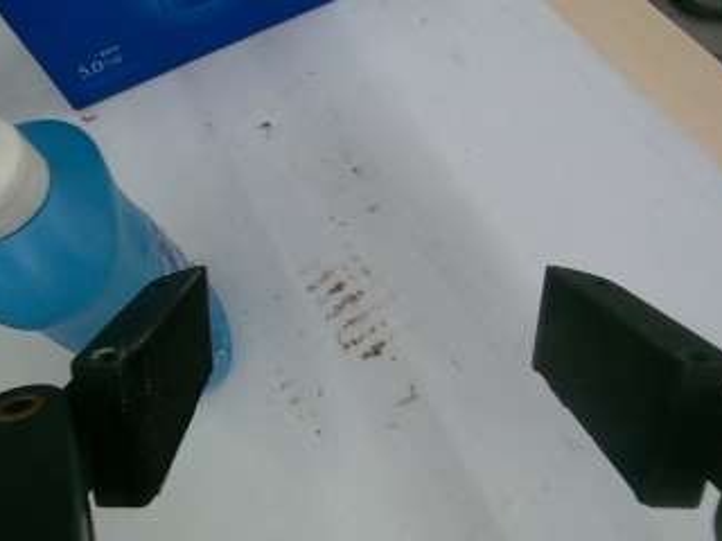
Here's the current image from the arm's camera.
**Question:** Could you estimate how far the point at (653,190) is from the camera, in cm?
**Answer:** 33.7

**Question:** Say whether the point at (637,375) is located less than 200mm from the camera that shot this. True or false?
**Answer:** True

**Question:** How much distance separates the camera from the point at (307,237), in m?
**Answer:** 0.319

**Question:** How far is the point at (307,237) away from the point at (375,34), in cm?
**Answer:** 18.3

